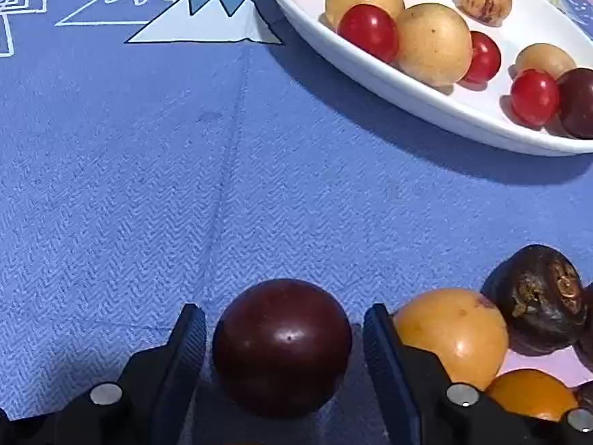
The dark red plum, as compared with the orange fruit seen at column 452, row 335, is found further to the left in the image.
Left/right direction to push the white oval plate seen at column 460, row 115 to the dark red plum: left.
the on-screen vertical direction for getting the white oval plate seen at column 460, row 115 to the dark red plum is down
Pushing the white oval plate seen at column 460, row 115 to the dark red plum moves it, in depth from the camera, closer
